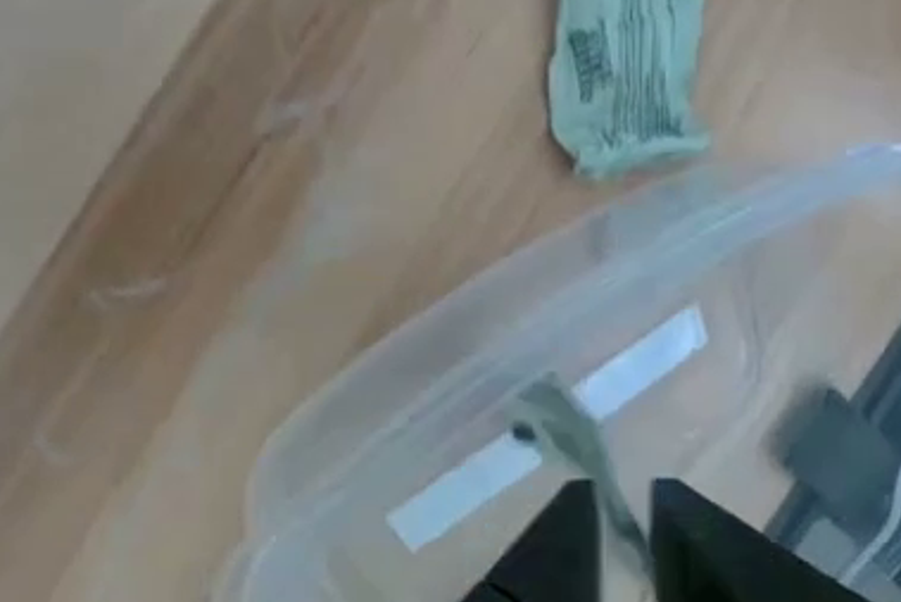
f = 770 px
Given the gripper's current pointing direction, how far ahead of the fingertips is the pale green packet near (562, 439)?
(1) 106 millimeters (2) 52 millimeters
2
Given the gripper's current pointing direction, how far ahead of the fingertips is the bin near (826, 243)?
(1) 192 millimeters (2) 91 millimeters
2
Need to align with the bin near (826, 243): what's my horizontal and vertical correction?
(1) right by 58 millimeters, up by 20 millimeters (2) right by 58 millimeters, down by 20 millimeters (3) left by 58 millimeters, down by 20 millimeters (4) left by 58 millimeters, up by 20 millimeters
1
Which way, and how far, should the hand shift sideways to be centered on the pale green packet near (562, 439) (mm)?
Left by 7 millimeters
